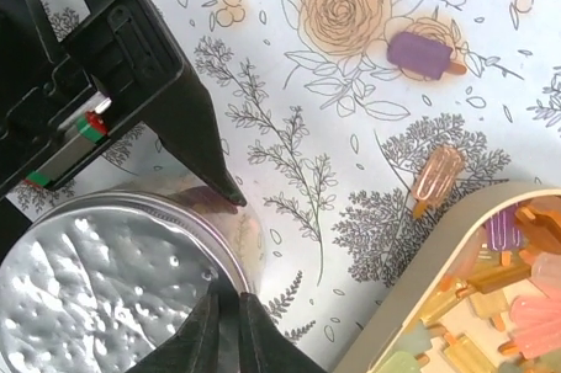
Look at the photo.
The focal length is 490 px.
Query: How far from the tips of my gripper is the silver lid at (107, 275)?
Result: approx. 3.9 centimeters
